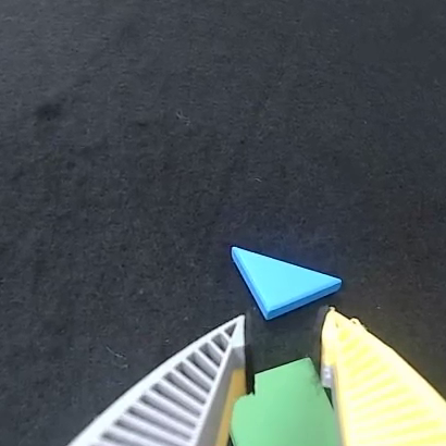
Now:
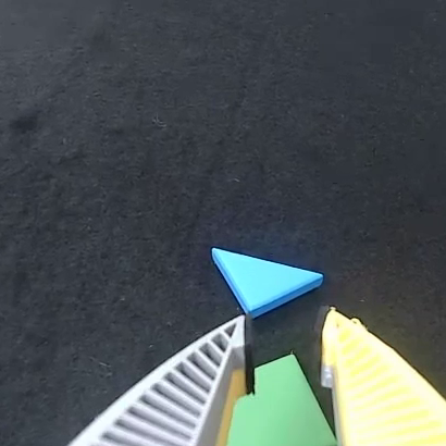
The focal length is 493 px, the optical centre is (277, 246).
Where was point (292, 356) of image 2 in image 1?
[307, 359]
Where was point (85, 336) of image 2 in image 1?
[102, 327]
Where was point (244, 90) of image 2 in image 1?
[268, 91]
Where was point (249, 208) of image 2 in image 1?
[269, 208]
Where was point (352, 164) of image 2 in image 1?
[374, 171]
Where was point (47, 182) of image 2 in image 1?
[70, 170]
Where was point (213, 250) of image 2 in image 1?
[233, 249]
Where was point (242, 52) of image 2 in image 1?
[267, 53]
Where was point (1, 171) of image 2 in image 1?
[25, 157]
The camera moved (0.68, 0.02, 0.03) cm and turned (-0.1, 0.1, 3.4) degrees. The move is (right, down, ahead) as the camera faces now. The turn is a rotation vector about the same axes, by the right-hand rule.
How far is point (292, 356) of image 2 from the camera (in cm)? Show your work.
In image 1: (307, 359)
Lens distortion: small
Without the rotation = (307, 359) rotated by (0.1, -0.1, -3.4) degrees = (313, 356)
Disparity in x = 313 - 292 = 21 px
Pixels from centre = 313 - 277 = 36 px
Depth = (focal length * move right - pixels from centre * move ahead) / disparity = (493 * 0.68 - 36 * 0.03) / 21 = (335.24 - 1.08) / 21 = 334.16 / 21 = 15.9 cm
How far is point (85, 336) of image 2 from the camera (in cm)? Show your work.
In image 1: (102, 327)
Lens distortion: small
Without the rotation = (102, 327) rotated by (0.1, -0.1, -3.4) degrees = (106, 336)
Disparity in x = 106 - 85 = 21 px
Pixels from centre = 106 - 277 = -171 px
Depth = (focal length * move right - pixels from centre * move ahead) / disparity = (493 * 0.68 - (-171) * 0.03) / 21 = (335.24 - (-5.13)) / 21 = 340.37 / 21 = 16.2 cm
